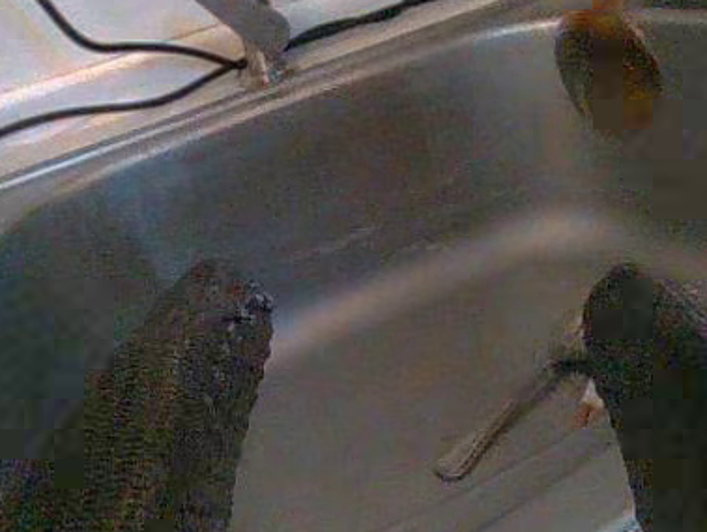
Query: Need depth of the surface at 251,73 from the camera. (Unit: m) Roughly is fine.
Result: 0.54 m
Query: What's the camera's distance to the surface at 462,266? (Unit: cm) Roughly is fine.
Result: 59 cm
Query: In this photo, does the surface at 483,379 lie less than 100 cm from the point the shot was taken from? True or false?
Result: true
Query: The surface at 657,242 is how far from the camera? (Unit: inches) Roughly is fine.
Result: 22 in
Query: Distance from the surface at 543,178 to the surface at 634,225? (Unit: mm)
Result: 78 mm
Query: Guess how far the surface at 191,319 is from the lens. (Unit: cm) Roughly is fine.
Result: 8 cm
